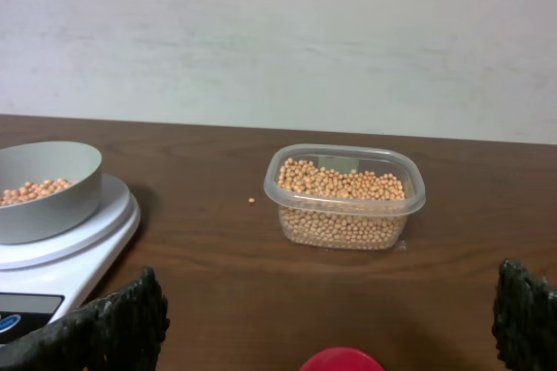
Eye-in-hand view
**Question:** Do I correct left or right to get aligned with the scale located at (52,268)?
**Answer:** My answer: left.

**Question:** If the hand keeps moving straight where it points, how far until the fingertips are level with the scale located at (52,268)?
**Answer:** 0.151 m.

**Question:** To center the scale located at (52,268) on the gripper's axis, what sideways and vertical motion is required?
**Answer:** Move 0.230 m left and 0.110 m down.

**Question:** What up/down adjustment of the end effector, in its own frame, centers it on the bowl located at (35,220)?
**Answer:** It's 0.064 m down in the gripper's frame.

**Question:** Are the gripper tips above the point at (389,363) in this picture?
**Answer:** Yes.

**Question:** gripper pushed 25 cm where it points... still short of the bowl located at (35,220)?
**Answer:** no

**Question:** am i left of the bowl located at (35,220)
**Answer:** no

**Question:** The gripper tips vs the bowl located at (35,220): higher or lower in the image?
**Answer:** In the image, the gripper tips appear lower than the bowl located at (35,220).

